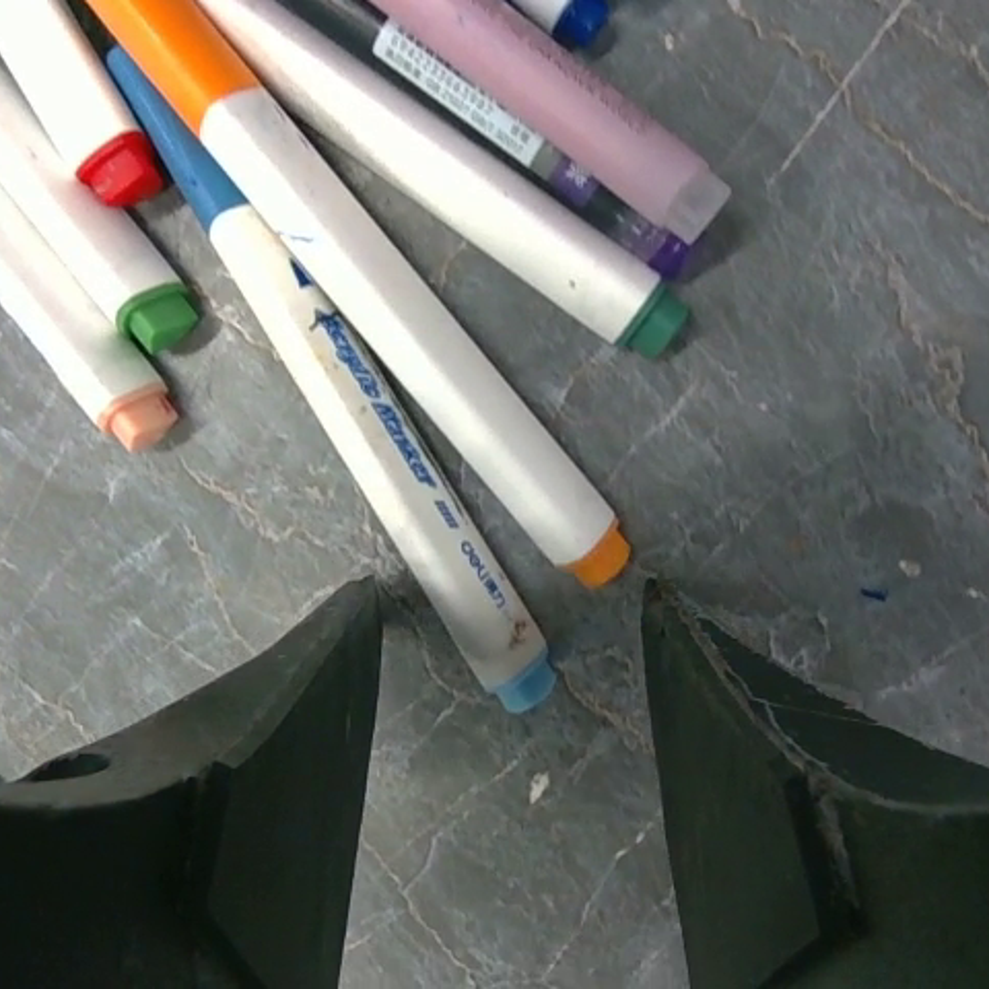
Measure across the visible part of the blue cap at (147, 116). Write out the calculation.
Real span ≈ 3.0 cm
Edge pixels: (105, 63), (223, 211)
Span in pixels = sqrt((223 - 105)^2 + (211 - 63)^2) = 189 px
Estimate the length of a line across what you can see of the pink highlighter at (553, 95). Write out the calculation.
Real span ≈ 1.1 cm
Edge pixels: (530, 125), (580, 62)
Span in pixels = sqrt((580 - 530)^2 + (125 - 62)^2) = 80 px
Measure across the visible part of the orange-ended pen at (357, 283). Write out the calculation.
Real span ≈ 1.2 cm
Edge pixels: (335, 302), (396, 252)
Span in pixels = sqrt((396 - 335)^2 + (302 - 252)^2) = 79 px
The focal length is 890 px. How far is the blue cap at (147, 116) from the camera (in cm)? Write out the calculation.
Distance from the camera = focal length * real span / span in pixels = 890 * 3.0 / 189 = 14.1 cm
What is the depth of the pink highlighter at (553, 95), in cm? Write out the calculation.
Distance from the camera = focal length * real span / span in pixels = 890 * 1.1 / 80 = 12.2 cm
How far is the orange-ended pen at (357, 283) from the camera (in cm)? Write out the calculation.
Distance from the camera = focal length * real span / span in pixels = 890 * 1.2 / 79 = 13.5 cm
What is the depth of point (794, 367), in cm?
14.6
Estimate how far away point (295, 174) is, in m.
0.136
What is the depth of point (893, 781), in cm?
6.8
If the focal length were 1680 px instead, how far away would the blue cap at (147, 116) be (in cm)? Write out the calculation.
Distance from the camera = focal length * real span / span in pixels = 1680 * 3.0 / 189 = 26.7 cm
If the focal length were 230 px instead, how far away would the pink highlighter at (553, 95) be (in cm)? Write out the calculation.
Distance from the camera = focal length * real span / span in pixels = 230 * 1.1 / 80 = 3.2 cm
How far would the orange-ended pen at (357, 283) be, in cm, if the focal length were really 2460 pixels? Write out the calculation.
Distance from the camera = focal length * real span / span in pixels = 2460 * 1.2 / 79 = 37.4 cm
